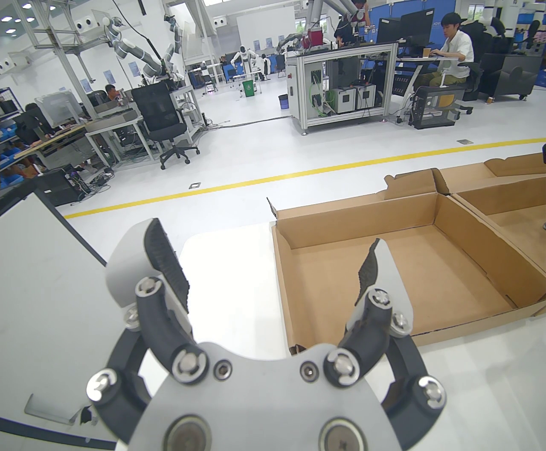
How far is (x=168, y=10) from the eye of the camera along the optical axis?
3.15m

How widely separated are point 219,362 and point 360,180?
6.658ft

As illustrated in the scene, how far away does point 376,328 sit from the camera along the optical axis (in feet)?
0.23

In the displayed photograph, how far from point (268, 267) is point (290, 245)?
6.0 cm

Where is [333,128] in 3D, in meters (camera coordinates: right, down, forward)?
(0.963, -1.431, 2.879)

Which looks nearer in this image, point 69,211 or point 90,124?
point 69,211

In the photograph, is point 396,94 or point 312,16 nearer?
point 312,16

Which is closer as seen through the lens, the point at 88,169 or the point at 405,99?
the point at 405,99

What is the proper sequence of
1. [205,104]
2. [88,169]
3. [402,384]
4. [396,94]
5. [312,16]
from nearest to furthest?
[402,384], [312,16], [396,94], [88,169], [205,104]

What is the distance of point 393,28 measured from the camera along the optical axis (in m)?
2.41

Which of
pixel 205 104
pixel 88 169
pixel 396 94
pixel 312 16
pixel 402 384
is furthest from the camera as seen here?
pixel 205 104

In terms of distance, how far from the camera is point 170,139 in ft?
9.15

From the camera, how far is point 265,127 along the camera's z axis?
342.1cm

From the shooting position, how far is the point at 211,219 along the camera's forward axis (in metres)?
1.78

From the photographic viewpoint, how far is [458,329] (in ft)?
0.74

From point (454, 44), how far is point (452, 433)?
3.82 meters

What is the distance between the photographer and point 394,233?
1.275ft

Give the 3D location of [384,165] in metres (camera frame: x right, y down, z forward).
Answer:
(1.149, -0.612, 1.951)

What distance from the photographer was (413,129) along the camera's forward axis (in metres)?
2.47

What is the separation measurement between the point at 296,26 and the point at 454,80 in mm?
4116

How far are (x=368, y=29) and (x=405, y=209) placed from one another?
368.0 cm

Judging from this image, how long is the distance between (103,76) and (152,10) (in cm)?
160.5

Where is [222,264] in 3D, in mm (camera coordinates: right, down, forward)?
(-88, 72, 414)
